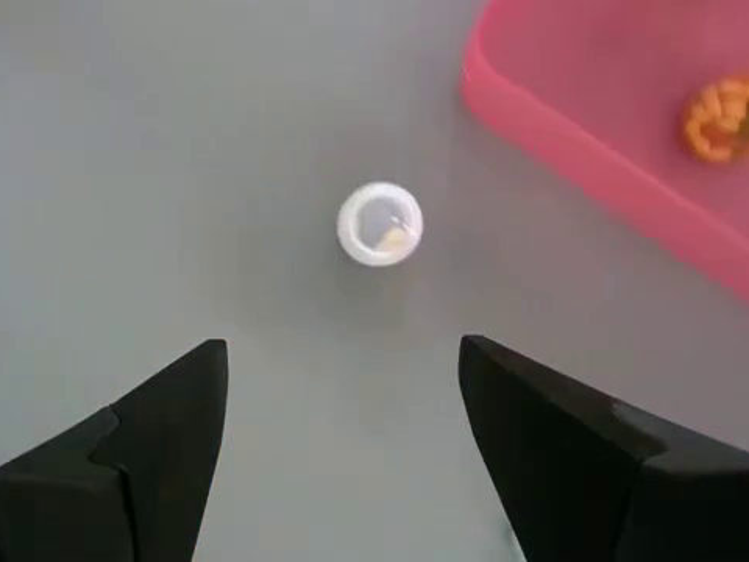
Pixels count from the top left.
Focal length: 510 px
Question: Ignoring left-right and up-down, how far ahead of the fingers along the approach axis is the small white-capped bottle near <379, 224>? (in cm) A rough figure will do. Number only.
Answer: 14

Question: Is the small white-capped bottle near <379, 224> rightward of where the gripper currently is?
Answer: Yep

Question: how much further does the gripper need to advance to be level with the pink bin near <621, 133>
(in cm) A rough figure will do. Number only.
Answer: 14

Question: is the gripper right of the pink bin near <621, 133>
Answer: Nope

